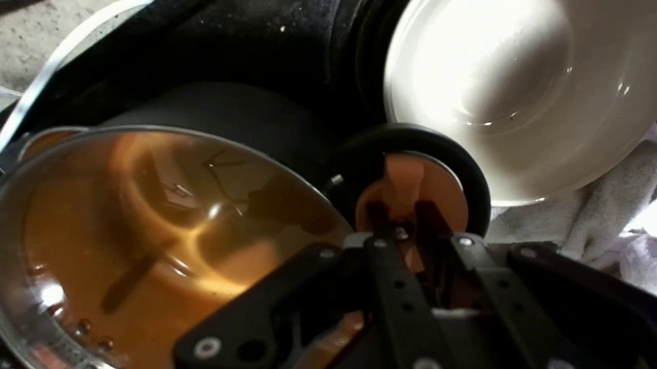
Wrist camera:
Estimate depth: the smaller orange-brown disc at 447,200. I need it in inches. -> 6.4 in.
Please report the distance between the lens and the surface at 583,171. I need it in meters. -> 0.232 m.
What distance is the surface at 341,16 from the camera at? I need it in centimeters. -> 28.7 cm.
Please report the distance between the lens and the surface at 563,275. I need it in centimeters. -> 10.8 cm.
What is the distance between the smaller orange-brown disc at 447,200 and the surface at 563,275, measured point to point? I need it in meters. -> 0.060 m.
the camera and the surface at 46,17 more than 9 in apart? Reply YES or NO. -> YES.
